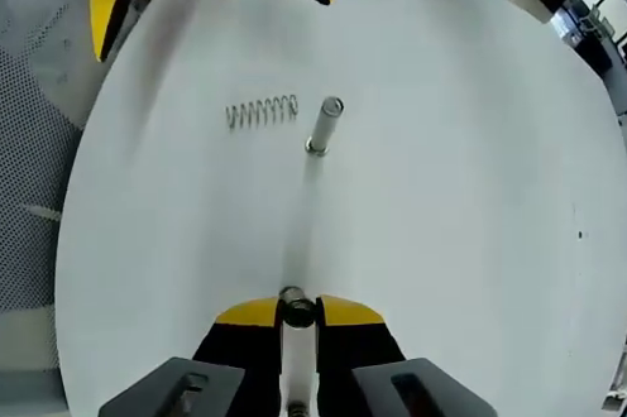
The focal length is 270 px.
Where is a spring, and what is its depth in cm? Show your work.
Position in the image: (252, 111)
Endpoints: (226, 117), (297, 105)
Size in pixels = √((297 - 226)² + (117 - 105)²) = 72 px
Real size ≈ 5.5 cm
Depth = focal length × real size / size in pixels = 270 × 5.5 / 72 = 20.6 cm
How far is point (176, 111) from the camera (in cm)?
19.3
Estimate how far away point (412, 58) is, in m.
0.230
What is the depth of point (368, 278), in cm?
16.9
